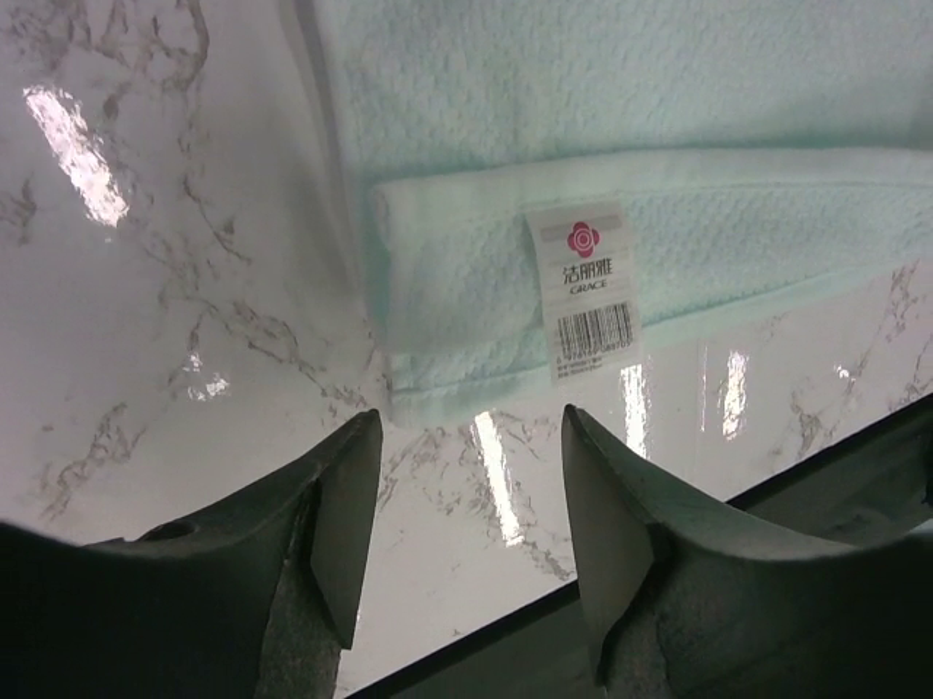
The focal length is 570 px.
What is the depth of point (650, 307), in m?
0.201
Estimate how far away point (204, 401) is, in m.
0.156
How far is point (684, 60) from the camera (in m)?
0.164
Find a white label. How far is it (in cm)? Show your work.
Pixel: (585, 246)
Edges: (576, 207), (601, 367)
Apparent size = sqrt((601 - 576)^2 + (367 - 207)^2) = 162 px
Physical size: about 4.7 cm
Depth = focal length * physical size / apparent size = 570 * 4.7 / 162 = 16.5 cm
